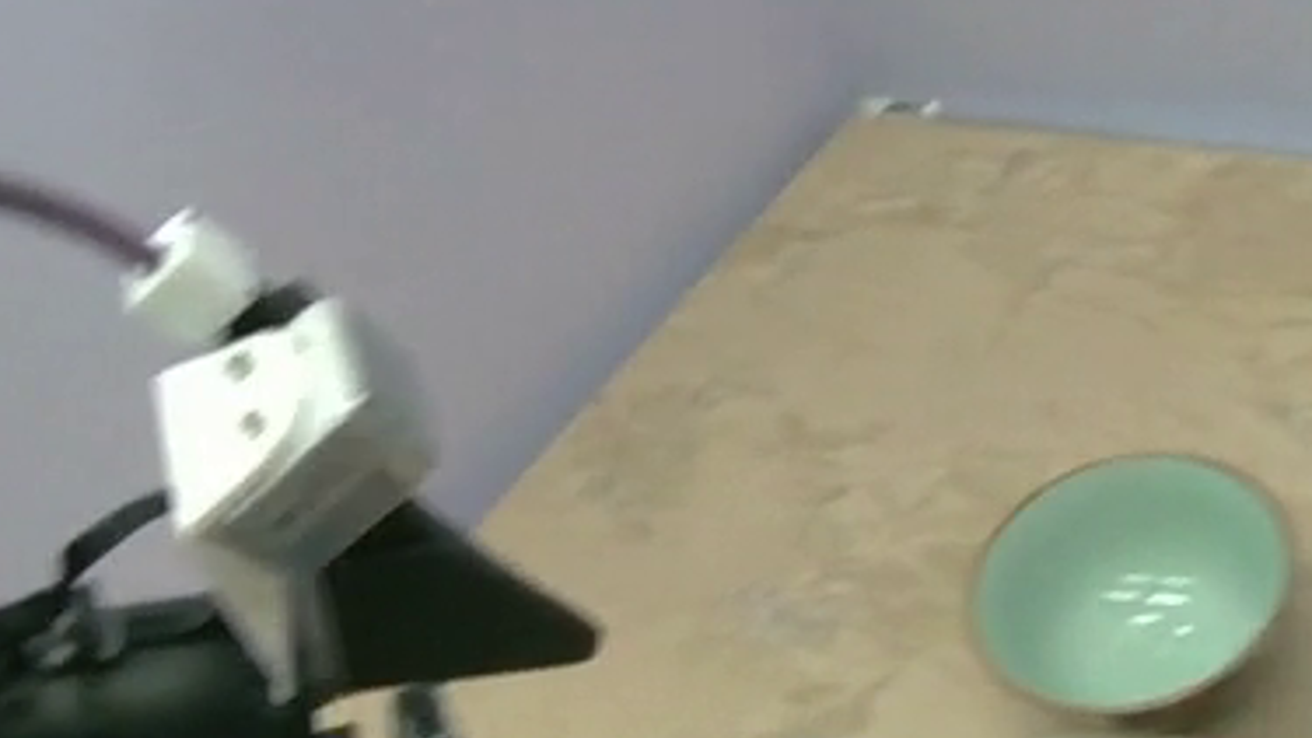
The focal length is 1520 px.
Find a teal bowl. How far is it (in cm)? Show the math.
Location: (1131, 575)
Edges: (974, 585), (1285, 585)
Apparent size = 1285 - 974 = 311 px
Real size ~ 11.4 cm
Depth = focal length * real size / apparent size = 1520 * 11.4 / 311 = 55.7 cm
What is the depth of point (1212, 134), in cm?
80.6
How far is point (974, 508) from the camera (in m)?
0.704
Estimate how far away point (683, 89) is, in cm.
91.7
